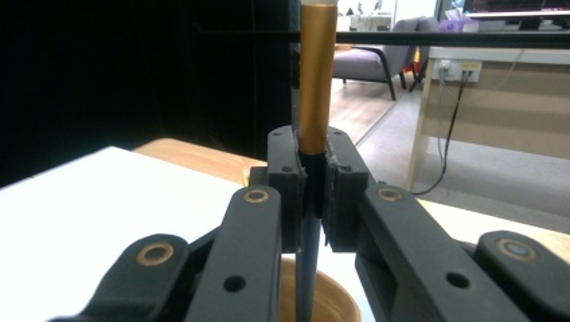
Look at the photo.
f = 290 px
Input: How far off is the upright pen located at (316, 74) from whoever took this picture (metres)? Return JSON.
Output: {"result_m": 0.086}
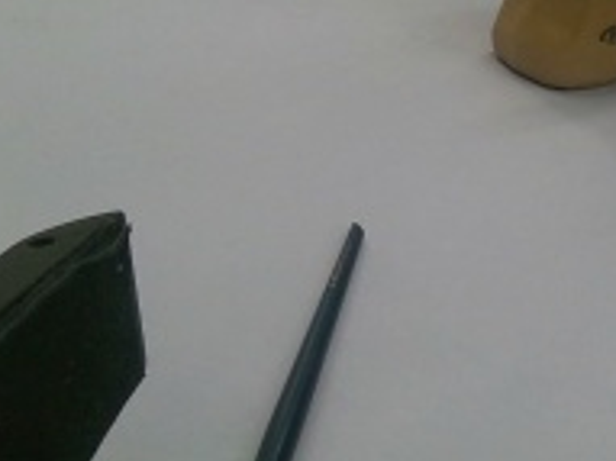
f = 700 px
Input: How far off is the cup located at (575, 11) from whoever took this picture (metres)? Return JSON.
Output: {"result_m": 0.331}
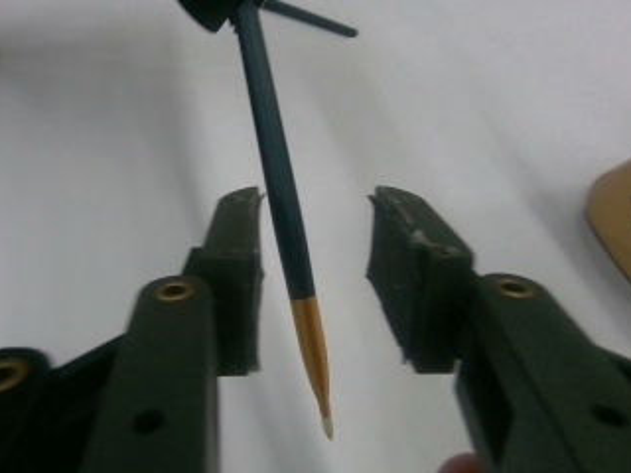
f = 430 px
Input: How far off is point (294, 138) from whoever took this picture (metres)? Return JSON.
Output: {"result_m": 0.236}
